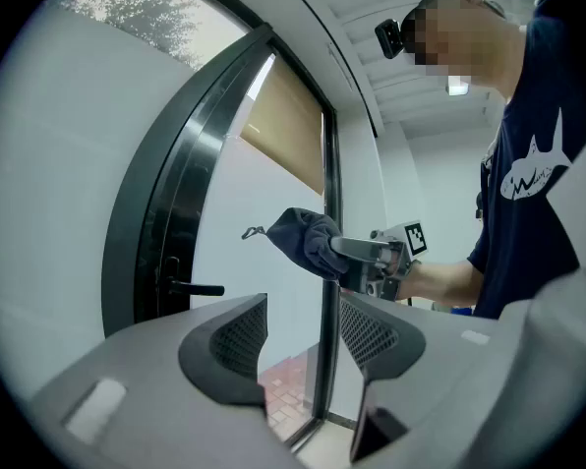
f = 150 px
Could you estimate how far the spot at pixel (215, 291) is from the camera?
I'd say 297 mm.
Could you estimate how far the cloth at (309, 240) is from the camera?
I'd say 234 mm.
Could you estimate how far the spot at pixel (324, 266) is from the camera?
I'd say 241 mm.
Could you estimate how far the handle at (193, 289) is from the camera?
I'd say 264 mm.
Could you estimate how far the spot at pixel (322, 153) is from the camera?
I'd say 901 mm.
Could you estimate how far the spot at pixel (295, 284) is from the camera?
I'd say 615 mm.
